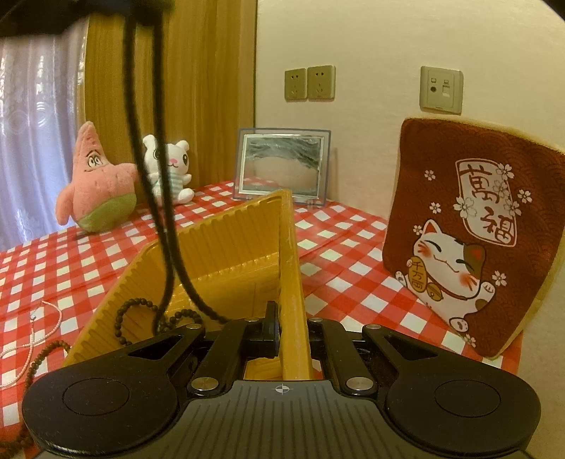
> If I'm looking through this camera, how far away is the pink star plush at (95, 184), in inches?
16.9in.
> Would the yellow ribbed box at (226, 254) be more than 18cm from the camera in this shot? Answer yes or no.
Yes.
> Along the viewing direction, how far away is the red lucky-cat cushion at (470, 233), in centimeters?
23.0cm.
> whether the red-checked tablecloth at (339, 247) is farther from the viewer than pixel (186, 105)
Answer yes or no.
No.
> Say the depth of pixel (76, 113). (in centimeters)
92.9cm.
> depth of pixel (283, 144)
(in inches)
22.7in.
